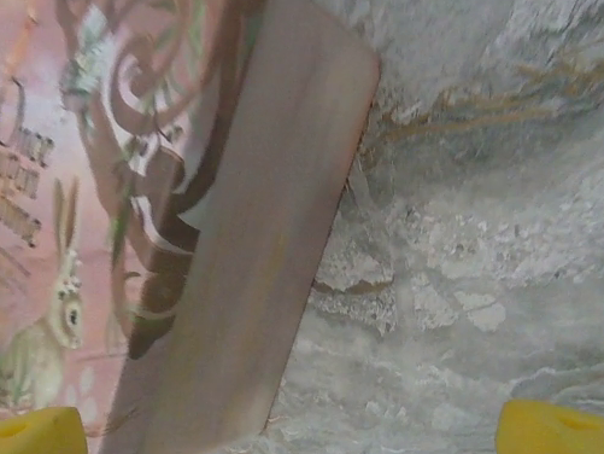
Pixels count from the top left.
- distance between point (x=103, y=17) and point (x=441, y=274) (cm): 13.9
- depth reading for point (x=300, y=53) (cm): 14.4
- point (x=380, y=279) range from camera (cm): 17.8
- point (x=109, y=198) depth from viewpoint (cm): 13.8
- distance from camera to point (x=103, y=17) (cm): 14.8
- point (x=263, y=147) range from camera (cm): 14.4
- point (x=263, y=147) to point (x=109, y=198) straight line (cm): 4.8
